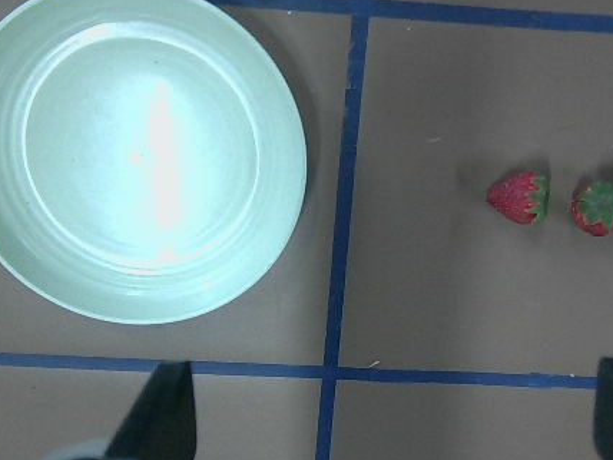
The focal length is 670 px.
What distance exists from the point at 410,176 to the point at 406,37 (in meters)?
0.083

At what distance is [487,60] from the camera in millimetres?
383

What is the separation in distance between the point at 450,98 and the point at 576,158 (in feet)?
0.291

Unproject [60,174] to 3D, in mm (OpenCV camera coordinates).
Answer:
(-145, -33, 404)

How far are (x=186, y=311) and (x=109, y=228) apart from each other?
0.227ft

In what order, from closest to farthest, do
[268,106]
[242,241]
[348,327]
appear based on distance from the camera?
[268,106] → [242,241] → [348,327]

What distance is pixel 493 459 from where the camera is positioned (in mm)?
480

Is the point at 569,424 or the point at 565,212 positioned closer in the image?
the point at 565,212

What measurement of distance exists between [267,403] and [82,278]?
0.489ft

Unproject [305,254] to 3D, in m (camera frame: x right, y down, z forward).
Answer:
(0.000, 0.015, 0.427)

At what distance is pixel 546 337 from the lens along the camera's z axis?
446 millimetres

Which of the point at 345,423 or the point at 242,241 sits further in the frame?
the point at 345,423

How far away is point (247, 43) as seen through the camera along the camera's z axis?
14.28 inches

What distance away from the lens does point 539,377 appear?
0.457 m

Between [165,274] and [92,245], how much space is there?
47 millimetres

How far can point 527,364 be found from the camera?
1.487ft

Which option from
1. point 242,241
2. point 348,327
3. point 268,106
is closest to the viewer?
point 268,106

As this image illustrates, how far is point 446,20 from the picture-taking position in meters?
0.375

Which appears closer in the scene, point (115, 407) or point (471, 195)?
point (471, 195)

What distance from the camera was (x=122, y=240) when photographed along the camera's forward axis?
41.8 cm

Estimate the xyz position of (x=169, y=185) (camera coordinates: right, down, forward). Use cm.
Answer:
(-8.2, -2.7, 40.7)

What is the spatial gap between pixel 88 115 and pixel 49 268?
0.096 meters

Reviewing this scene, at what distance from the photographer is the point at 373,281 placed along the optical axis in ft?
1.421
